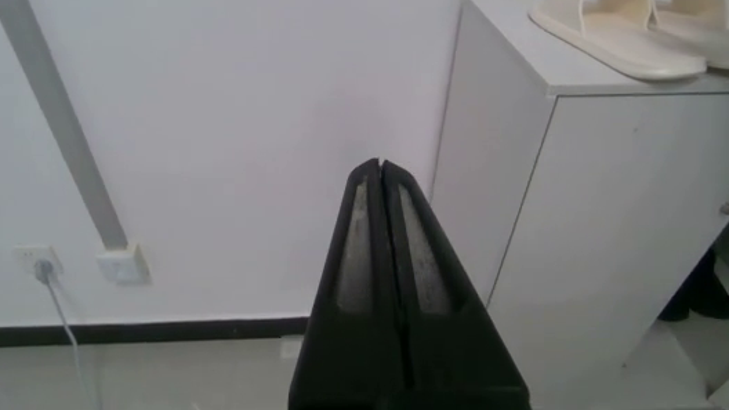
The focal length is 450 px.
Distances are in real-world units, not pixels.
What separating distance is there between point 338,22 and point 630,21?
0.336 metres

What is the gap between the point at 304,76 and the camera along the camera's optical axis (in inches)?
25.15

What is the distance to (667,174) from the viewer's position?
1.452ft

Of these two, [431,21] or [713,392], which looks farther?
[713,392]

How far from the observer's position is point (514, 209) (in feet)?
1.521

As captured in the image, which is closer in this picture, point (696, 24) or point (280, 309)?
point (696, 24)

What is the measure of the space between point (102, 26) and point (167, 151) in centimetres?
20.0

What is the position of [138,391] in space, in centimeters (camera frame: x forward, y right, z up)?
(95.0, -48.3, -39.9)

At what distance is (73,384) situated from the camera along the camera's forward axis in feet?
3.124

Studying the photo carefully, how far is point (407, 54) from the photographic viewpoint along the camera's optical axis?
632 millimetres

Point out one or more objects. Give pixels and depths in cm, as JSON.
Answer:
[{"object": "cream slippers", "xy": [621, 25], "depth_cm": 47.4}, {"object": "black slippers", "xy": [703, 291], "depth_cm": 74.8}, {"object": "socket", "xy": [33, 257], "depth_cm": 82.5}, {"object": "grey strip", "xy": [42, 93], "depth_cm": 59.6}]

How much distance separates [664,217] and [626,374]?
0.532 meters

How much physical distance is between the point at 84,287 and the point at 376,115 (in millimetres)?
693

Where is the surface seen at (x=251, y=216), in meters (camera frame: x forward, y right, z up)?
(0.804, -0.203, -0.020)

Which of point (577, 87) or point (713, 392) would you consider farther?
point (713, 392)

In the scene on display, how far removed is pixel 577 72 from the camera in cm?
38.7

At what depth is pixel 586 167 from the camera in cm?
42.2

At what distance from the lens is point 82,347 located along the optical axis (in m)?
1.009
